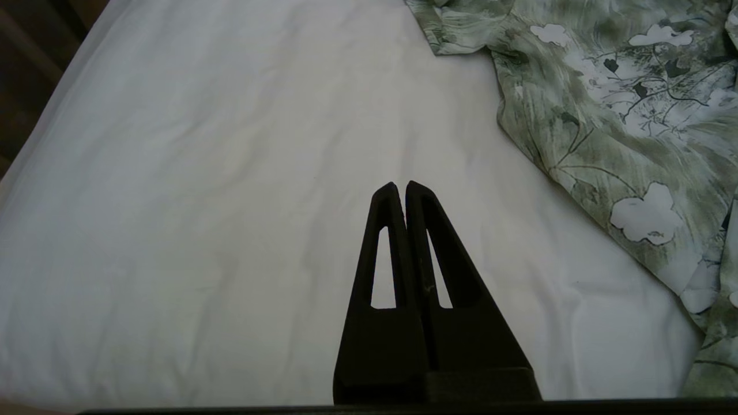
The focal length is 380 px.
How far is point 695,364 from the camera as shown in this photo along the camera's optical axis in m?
0.226

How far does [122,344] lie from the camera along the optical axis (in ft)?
0.777

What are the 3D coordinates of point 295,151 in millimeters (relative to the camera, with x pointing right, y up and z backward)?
(-59, 49, -298)

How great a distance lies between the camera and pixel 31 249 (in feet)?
0.862

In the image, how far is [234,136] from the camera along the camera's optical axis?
0.304m

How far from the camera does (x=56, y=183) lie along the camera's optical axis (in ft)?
0.938

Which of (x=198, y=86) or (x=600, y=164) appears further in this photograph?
(x=198, y=86)

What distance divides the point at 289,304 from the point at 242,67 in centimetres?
22.2

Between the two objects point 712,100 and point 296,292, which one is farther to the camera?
point 712,100

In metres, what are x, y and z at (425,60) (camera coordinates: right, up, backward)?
(0.050, 0.140, -0.344)

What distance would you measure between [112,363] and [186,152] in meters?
0.157

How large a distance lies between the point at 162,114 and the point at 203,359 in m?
0.205

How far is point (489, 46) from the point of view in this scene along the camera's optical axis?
35.0cm

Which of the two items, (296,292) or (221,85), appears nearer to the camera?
(296,292)

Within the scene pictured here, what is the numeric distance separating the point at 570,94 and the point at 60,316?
397mm

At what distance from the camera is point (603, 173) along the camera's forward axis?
0.851 ft

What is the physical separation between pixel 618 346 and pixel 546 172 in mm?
127

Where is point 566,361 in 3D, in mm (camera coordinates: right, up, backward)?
(122, -92, -233)

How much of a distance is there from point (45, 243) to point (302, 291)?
188mm

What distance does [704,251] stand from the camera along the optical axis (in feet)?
0.795

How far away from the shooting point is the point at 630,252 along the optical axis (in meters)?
0.258
